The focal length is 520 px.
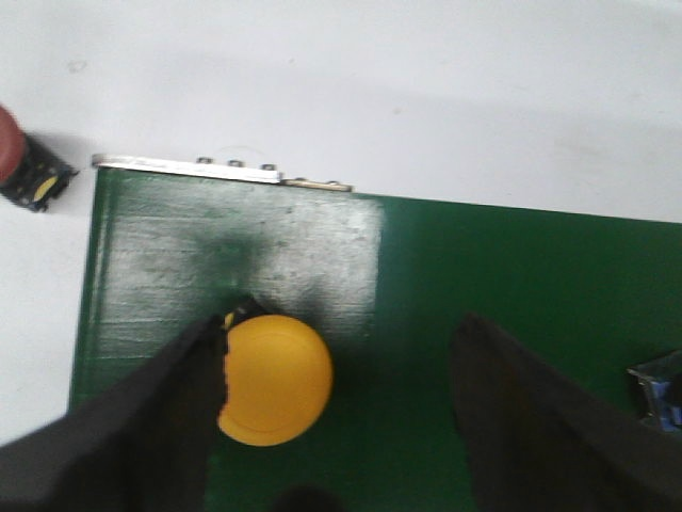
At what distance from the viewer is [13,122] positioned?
0.208 meters

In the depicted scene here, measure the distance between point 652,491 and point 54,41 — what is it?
316 mm

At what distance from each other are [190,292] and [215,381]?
110 mm

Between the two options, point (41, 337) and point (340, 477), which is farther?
point (41, 337)

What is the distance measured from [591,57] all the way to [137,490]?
1.175 ft

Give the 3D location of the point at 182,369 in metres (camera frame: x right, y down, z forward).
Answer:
(-0.030, 0.026, 0.099)

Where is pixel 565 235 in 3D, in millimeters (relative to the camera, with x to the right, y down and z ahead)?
(108, 1, 253)

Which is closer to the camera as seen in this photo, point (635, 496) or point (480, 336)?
point (635, 496)

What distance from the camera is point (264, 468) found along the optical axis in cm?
22.3

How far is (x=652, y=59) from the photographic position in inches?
13.72

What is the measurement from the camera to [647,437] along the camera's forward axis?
71mm

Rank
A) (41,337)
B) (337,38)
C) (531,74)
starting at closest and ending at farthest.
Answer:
(41,337), (337,38), (531,74)

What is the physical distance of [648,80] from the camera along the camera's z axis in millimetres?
347

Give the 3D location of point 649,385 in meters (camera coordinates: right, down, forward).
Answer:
(0.144, 0.072, 0.247)

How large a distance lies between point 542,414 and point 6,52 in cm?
30.7

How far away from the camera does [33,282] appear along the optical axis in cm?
27.1

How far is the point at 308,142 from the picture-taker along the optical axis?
11.85 inches

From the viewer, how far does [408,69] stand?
0.316 m

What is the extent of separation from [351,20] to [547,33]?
127mm

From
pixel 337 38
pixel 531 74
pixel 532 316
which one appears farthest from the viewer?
pixel 531 74

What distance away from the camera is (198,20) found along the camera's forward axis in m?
0.293

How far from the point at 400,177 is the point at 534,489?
0.237m
